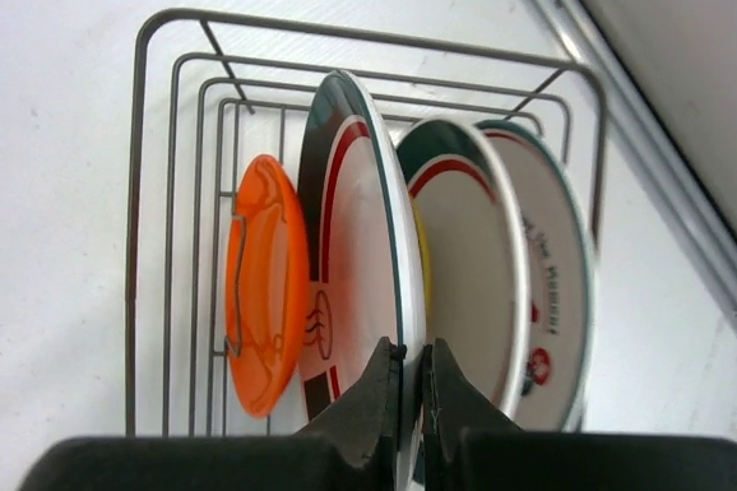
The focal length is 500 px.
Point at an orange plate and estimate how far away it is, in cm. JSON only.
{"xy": [268, 260], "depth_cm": 27.3}
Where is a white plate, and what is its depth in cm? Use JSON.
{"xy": [559, 248], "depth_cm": 23.0}
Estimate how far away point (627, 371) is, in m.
0.426
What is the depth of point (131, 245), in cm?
34.2
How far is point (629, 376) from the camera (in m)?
0.427
